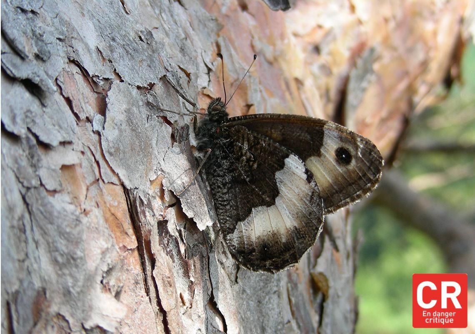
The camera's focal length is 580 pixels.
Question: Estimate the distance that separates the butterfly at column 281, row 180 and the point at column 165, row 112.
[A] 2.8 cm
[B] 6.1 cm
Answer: A

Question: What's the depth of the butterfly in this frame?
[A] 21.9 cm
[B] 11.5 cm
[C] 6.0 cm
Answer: B

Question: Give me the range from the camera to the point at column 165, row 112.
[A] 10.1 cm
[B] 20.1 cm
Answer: A

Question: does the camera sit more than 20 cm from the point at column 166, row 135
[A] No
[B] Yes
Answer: A

